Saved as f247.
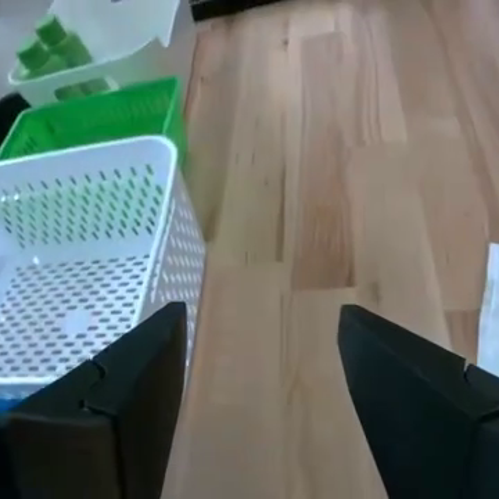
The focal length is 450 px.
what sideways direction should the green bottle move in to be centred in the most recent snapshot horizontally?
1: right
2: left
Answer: 1
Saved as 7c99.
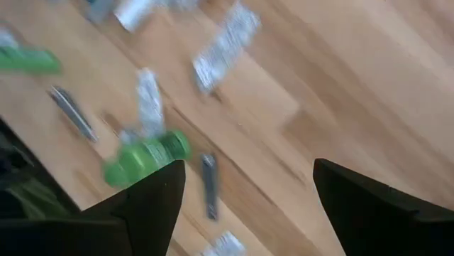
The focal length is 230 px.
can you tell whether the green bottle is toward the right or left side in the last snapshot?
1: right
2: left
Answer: 2
